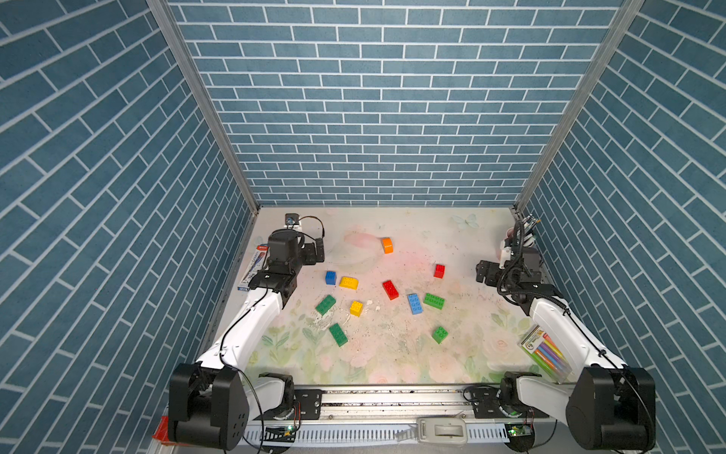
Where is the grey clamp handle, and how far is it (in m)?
(427, 430), 0.694 m
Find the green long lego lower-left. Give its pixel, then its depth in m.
(336, 330), 0.873 m
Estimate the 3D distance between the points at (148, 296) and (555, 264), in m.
1.283
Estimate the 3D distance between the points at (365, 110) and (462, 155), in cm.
41.2
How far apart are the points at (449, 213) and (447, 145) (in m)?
0.311
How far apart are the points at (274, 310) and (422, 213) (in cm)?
81.8
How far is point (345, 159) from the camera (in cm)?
108.7
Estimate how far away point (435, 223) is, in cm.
118.6
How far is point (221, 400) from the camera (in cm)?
39.5
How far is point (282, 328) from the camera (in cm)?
89.4
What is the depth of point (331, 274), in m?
0.974
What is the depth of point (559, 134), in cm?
98.1
